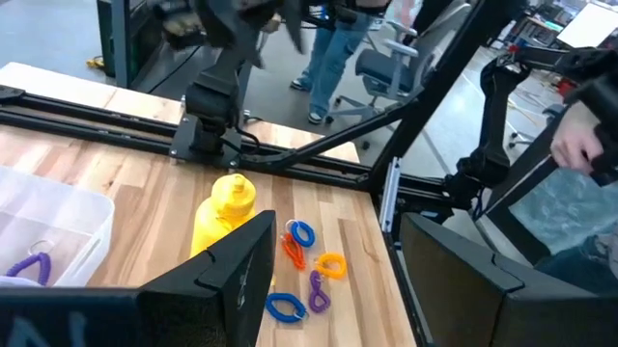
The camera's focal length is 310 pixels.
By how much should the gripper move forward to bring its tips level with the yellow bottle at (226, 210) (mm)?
roughly 207 millimeters
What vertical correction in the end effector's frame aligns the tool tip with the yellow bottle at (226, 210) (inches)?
down 3.7 inches
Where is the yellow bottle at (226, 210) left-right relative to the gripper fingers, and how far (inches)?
left 4.0 inches
